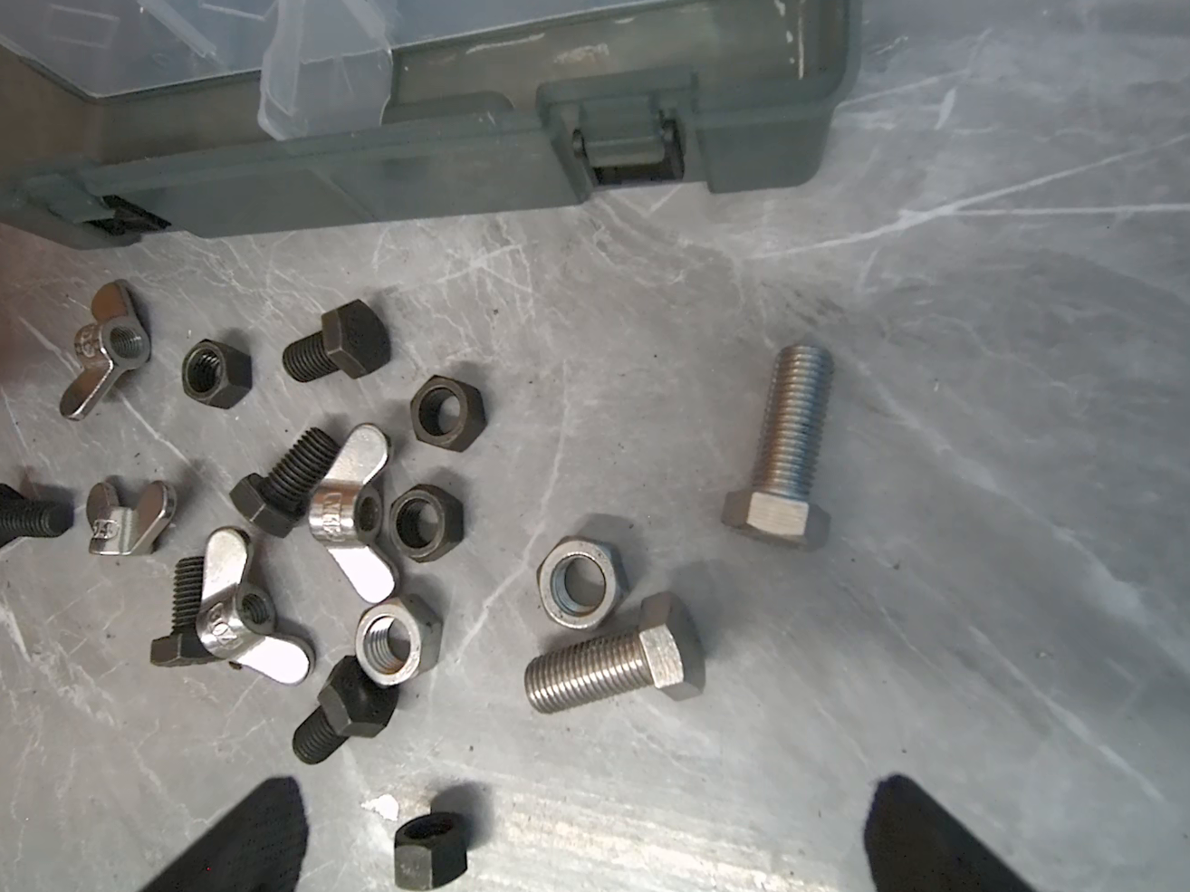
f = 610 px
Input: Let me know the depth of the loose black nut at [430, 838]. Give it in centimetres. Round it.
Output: 18 centimetres
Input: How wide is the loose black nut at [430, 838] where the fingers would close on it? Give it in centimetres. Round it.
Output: 2 centimetres
